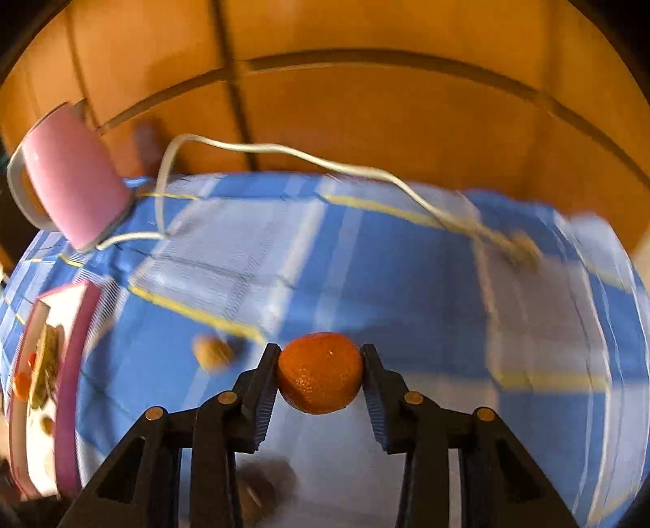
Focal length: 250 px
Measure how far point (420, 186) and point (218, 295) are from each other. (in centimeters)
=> 25.3 cm
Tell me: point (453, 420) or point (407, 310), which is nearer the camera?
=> point (453, 420)
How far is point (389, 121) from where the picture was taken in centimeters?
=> 23.9 cm
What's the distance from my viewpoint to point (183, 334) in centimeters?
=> 18.3 cm
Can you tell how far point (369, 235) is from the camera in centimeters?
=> 22.4 cm
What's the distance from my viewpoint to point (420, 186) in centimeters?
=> 26.8 cm
